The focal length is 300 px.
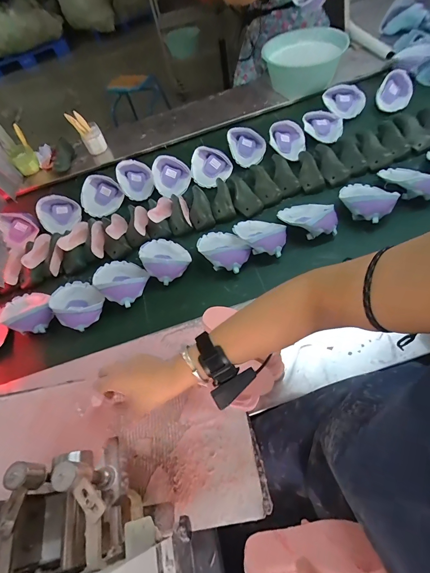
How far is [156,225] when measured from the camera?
88.3 cm

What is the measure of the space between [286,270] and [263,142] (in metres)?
0.551

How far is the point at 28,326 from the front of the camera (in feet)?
2.484

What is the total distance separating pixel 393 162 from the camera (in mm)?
932

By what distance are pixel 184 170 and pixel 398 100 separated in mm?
890

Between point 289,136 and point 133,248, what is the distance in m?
0.689

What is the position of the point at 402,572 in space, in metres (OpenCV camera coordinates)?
(0.154, 0.235, 0.243)

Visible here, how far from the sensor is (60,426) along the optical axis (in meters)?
0.604

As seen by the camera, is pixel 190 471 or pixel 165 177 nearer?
pixel 190 471

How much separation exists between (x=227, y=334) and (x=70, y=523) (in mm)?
315

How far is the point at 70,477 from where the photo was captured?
34.8 centimetres

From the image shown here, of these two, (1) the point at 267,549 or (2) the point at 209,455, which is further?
(2) the point at 209,455

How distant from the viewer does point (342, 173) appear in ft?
3.053

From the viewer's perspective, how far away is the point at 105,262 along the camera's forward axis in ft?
2.781

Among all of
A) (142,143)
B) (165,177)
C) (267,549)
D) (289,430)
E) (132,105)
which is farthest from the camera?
(132,105)

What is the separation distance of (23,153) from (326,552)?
149.9cm

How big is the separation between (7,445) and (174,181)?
877 millimetres

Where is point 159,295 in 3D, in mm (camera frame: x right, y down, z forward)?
(-149, 24, 787)

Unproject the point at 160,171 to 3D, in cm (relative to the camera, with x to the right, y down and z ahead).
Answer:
(-18.9, -39.9, 102.4)

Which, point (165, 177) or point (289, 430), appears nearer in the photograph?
point (289, 430)

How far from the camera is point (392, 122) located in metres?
1.018

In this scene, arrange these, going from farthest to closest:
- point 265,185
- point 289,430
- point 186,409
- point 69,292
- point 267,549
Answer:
point 265,185 → point 69,292 → point 186,409 → point 289,430 → point 267,549

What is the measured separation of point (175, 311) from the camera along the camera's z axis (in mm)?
782
